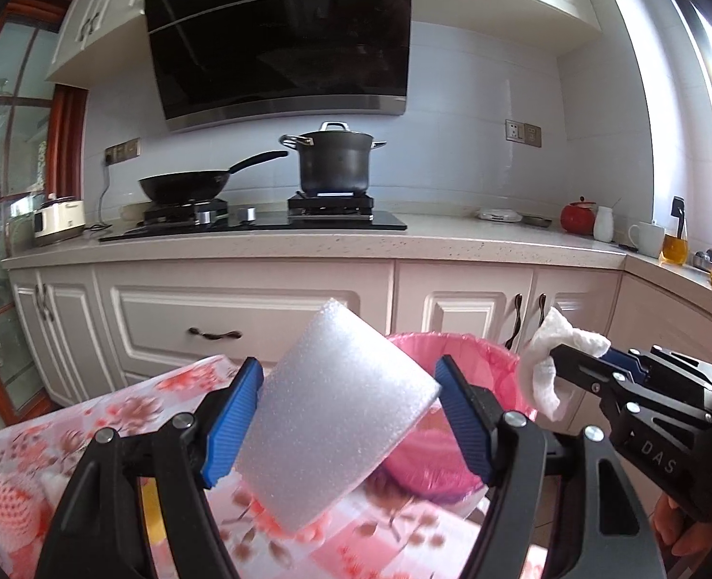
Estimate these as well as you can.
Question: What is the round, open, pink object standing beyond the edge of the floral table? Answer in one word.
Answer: Bin

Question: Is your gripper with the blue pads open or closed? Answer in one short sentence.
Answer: It is partly open, with its jaws closed around a white block.

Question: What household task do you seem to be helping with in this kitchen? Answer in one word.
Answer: Cleaning

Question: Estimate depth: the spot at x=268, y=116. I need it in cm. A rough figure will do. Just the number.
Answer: 92

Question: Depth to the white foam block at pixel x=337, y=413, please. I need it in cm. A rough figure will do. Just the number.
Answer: 10

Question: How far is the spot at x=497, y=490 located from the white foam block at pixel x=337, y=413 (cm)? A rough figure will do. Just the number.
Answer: 6

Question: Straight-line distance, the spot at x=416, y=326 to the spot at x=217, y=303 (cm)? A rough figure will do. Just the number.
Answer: 41

